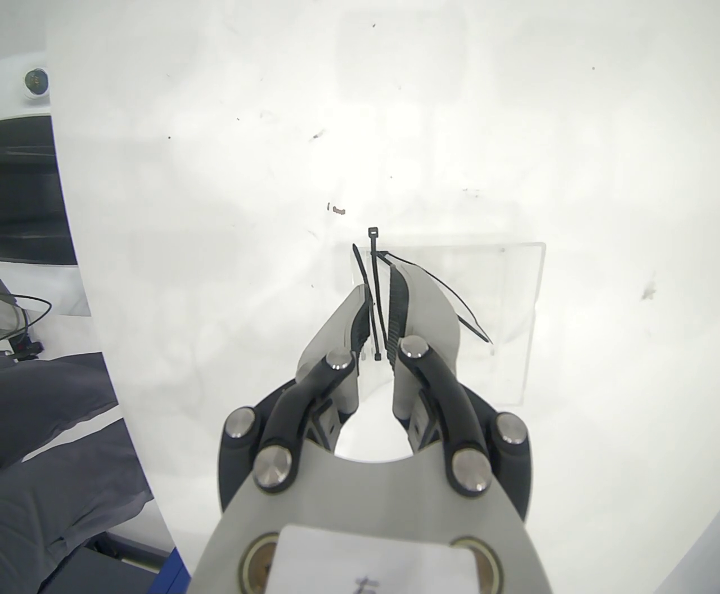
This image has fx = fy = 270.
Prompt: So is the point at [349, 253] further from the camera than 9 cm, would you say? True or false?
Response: true

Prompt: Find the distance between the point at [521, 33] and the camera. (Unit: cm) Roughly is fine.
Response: It's about 12 cm away.

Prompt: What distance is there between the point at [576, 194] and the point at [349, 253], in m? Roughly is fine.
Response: Around 0.13 m.

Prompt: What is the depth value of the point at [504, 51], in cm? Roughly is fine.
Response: Looks like 13 cm.

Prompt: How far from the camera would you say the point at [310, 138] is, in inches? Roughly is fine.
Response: Estimated at 6 in.

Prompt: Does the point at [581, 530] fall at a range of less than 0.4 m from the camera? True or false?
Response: true

